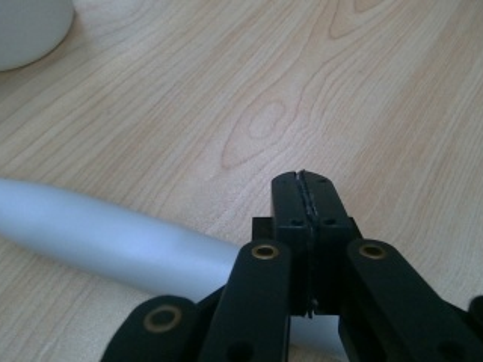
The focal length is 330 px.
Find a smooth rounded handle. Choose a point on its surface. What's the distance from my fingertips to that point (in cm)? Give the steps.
Where the fingertips would meet: at (294, 199), depth ≈ 11.2 cm
Smooth rounded handle: at (94, 233), depth ≈ 10.9 cm
Forward = object depth - fingertip depth = 10.9 - 11.2 = -0.3 cm
Right of the fingertips ≈ -6.7 cm
Down from the fingertips ≈ 1.1 cm
Straight-line distance = √(forward² + right² + down²) = √((-0.3)² + (-6.7)² + 1.1²) = 6.8 cm
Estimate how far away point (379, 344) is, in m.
0.062
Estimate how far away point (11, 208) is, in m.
0.111
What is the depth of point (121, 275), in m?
0.108
